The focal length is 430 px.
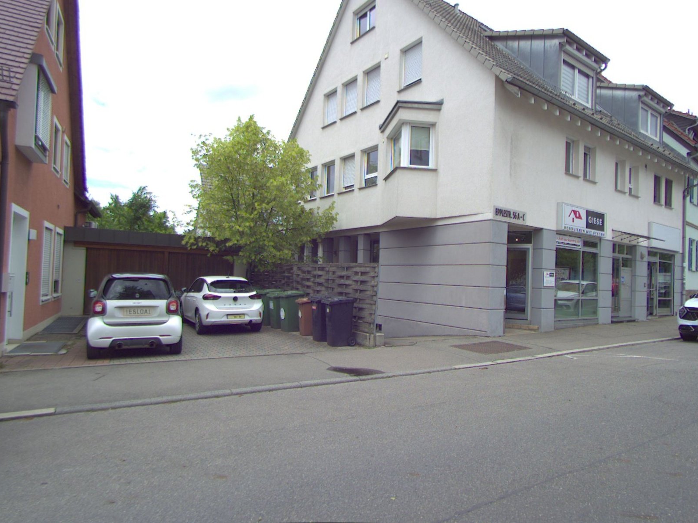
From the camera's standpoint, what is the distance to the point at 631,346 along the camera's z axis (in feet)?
33.5

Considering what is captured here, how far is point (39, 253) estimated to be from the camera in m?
10.3

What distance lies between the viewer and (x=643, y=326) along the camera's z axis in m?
13.9

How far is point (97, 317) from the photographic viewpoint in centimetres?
745

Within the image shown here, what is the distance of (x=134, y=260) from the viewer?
1435cm

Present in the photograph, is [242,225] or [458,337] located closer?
[458,337]

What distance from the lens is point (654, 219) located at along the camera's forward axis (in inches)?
706

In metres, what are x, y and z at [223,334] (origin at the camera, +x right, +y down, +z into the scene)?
(-3.10, 1.74, 10.43)

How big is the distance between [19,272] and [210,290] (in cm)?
397

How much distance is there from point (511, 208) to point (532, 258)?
1922 mm

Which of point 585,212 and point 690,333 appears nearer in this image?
point 690,333

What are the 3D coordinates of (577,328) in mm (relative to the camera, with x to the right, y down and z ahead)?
(6604, 1874, 12736)

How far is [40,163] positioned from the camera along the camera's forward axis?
10051 millimetres

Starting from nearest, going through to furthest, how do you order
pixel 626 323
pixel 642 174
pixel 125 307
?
pixel 125 307
pixel 626 323
pixel 642 174

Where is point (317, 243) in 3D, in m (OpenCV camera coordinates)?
(-1.56, -0.85, 21.12)

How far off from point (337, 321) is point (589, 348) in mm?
5643

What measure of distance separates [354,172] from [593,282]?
892cm

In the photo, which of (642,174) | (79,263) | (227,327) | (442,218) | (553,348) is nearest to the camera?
(553,348)

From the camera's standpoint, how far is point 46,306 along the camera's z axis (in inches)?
451

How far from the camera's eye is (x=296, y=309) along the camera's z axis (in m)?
11.2

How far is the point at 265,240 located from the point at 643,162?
14.9 metres

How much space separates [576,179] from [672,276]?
30.3ft
